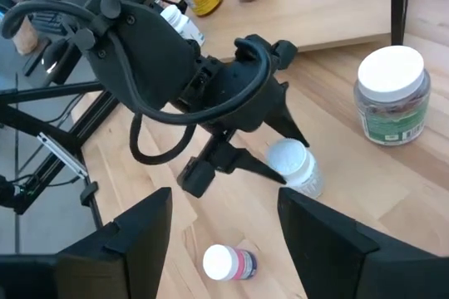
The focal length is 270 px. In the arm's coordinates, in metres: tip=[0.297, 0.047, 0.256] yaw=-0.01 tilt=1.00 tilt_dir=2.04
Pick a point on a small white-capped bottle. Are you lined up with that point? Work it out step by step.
Small white-capped bottle: pixel (180, 21)
Going straight down, the gripper lands at: (350, 258)
Gap right in the picture ≈ -0.166 m
Gap up in the picture ≈ 0.394 m
Picture right, in the arm's axes = (cos(yaw), sin(yaw)) = (cos(-0.01), sin(-0.01)) = (1.000, -0.010)
Picture up, in the arm's axes = (-sin(yaw), cos(yaw)) = (0.010, 1.000)
Move = gap right · picture right + gap up · picture up = -0.166 · (1.000, -0.010) + 0.394 · (0.010, 1.000) = (-0.162, 0.396) m
New position = tip + move = (0.297, 0.047) + (-0.162, 0.396) = (0.135, 0.443) m
Length of the move = √((-0.162)² + 0.396²) = 0.428 m
Lined up (within 0.02 m)? 0.428 ≥ 0.02, so no
